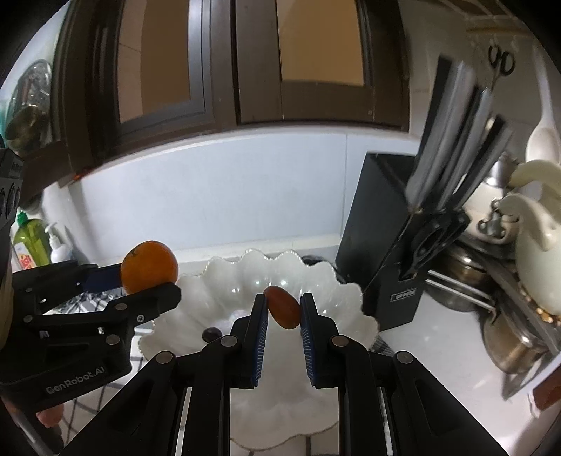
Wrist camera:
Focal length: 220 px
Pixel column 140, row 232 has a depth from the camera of 14 inches.
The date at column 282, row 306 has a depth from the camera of 5 inches.
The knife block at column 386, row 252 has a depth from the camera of 8 inches.
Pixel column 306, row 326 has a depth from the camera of 4 inches.
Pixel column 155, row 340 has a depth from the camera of 9 inches.
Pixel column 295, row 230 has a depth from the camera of 16 inches.
